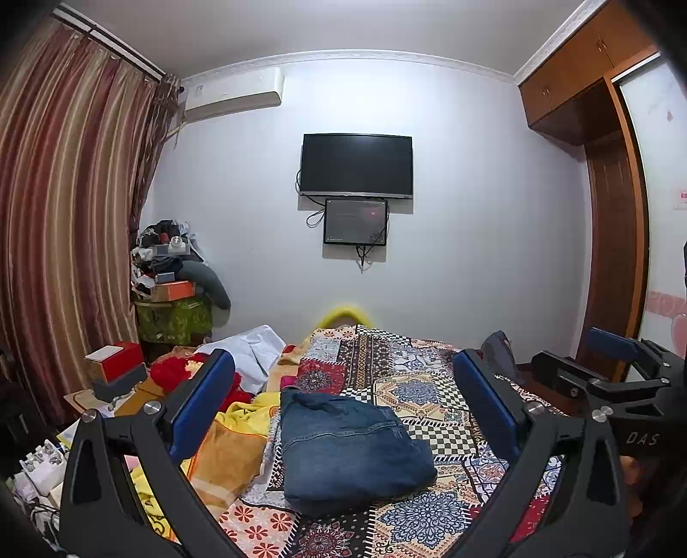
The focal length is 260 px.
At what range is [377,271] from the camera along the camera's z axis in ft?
5.63

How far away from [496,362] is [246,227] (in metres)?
1.97

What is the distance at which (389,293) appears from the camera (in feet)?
5.66

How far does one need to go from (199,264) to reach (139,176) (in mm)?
945

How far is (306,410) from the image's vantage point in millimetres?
498

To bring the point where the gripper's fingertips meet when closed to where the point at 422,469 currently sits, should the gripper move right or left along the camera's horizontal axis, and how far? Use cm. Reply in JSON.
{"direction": "right", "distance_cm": 12.3}

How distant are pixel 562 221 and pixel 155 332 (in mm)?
3120

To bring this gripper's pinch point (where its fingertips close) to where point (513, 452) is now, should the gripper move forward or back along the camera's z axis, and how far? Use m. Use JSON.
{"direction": "back", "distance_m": 0.070}

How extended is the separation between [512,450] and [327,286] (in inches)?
66.76

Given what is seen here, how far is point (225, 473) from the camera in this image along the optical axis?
33.7cm

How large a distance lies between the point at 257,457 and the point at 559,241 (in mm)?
2338

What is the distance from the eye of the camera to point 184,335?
1.39 metres

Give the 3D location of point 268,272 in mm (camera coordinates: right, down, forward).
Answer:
(-514, -33, 1764)

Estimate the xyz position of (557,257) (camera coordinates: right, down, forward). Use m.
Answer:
(1.723, -0.163, 1.603)

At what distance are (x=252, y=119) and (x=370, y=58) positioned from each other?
3.500 feet

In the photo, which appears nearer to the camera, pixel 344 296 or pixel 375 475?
pixel 375 475

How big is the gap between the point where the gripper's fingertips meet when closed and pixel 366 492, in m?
0.33

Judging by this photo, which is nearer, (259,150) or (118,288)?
(118,288)

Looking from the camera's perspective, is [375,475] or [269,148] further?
[269,148]

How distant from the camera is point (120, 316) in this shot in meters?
1.23

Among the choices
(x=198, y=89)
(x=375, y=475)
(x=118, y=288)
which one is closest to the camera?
(x=375, y=475)

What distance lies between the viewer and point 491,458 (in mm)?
369

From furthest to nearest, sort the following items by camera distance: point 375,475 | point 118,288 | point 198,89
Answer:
point 198,89
point 118,288
point 375,475

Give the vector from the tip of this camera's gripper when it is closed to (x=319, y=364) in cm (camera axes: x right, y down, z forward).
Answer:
(-7.8, 25.1, 70.1)

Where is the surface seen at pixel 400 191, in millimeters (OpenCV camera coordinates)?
(365, -553, 1604)

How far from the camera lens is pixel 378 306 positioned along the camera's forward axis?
5.708ft

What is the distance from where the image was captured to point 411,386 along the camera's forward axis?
638 millimetres
